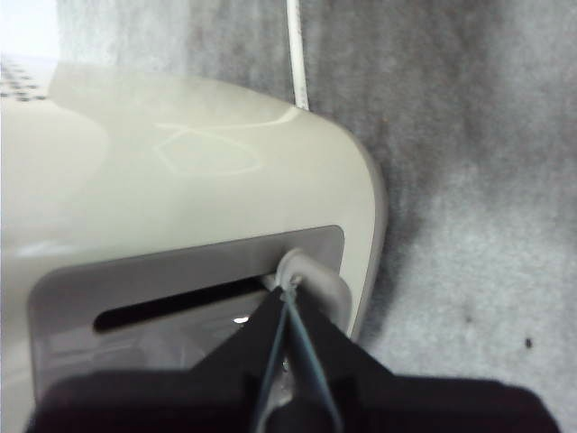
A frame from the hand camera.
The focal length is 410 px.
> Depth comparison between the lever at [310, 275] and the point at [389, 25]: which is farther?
The point at [389, 25], by depth.
